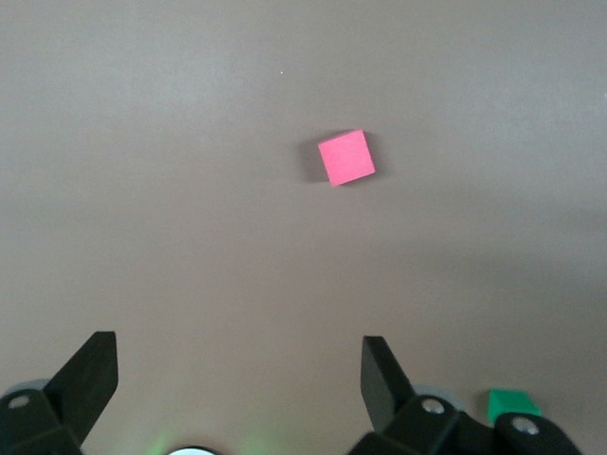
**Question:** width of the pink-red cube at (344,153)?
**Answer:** It measures about 0.061m.

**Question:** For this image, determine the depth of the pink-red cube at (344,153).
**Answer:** The depth is 0.545m.

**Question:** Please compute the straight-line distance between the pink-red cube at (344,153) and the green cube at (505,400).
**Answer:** The distance is about 0.445m.

